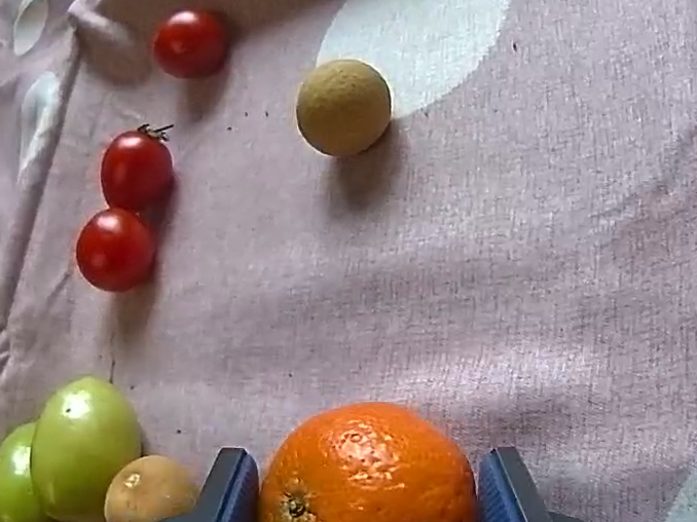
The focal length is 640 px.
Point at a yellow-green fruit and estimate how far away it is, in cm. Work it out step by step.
Pixel: (344, 104)
Opposite edges: (296, 107), (391, 107)
Size in the image = 391 - 296 = 95 px
Physical size ≈ 2.5 cm
Distance = focal length × physical size / size in the image = 640 × 2.5 / 95 = 16.8 cm
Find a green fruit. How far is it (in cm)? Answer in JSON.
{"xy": [87, 438], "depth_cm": 16.2}
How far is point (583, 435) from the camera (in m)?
0.115
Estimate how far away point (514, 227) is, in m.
0.140
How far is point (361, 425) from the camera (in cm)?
10.8
